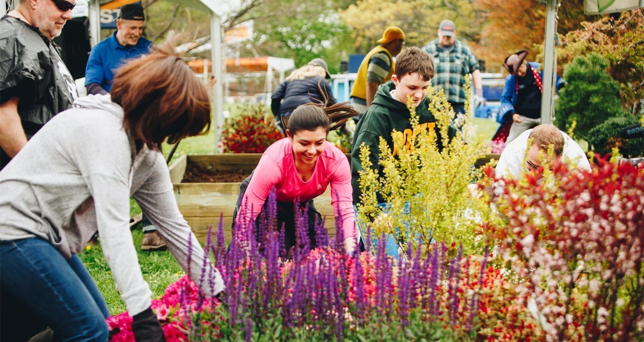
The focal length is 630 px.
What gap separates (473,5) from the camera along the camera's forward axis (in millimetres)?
24969

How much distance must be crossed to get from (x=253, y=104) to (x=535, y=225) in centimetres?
705

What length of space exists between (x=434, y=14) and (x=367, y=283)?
84.8 ft

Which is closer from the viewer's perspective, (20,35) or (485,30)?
(20,35)

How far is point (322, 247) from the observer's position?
110 inches

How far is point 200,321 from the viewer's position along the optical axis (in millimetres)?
2279

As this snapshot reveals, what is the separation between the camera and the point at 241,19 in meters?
13.6

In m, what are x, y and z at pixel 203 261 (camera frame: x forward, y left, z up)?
(2.50, 0.47, -0.36)

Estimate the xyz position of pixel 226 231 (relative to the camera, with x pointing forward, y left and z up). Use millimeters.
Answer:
(5645, 852, -537)

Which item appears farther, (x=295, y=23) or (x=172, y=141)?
(x=295, y=23)

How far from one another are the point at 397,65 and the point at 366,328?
2402 millimetres

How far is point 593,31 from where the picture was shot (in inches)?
329

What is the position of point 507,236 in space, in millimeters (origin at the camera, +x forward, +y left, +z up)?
(2605, -765, -269)

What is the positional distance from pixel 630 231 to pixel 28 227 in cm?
206

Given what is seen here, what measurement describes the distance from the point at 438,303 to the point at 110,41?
181 inches

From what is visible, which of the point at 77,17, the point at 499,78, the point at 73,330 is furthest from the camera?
the point at 499,78

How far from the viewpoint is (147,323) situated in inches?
84.9

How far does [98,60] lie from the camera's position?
582 centimetres

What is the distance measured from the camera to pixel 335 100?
6168 millimetres

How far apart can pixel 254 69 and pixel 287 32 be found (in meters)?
8.48

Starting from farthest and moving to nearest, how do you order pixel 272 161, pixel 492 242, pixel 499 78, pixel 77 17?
pixel 499 78
pixel 77 17
pixel 272 161
pixel 492 242

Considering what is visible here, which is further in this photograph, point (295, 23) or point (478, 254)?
point (295, 23)

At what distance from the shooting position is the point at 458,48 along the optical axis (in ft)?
28.1
